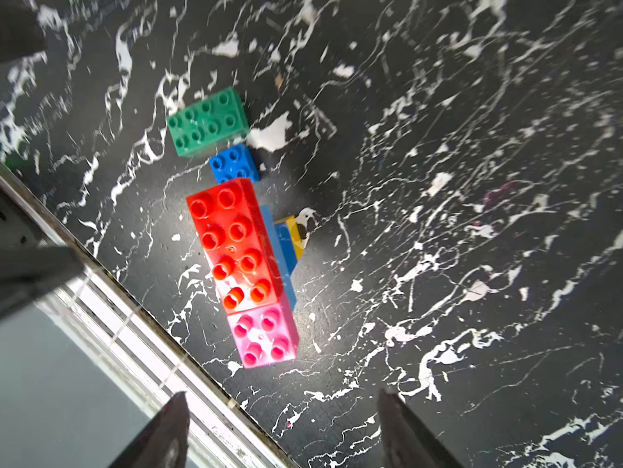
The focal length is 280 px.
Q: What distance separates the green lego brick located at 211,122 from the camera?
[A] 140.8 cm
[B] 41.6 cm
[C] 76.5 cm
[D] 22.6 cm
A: [D]
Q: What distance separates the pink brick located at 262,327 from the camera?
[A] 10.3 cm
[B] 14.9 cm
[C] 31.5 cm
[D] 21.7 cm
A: [B]
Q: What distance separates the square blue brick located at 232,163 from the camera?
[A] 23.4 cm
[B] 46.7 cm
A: [A]
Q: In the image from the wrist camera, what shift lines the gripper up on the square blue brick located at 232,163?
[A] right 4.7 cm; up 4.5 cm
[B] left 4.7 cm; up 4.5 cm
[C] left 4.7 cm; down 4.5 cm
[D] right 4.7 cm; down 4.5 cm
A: [B]
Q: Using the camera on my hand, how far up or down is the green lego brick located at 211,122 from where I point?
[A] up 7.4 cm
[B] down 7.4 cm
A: [A]
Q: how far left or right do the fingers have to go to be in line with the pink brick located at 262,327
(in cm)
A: left 1.4 cm
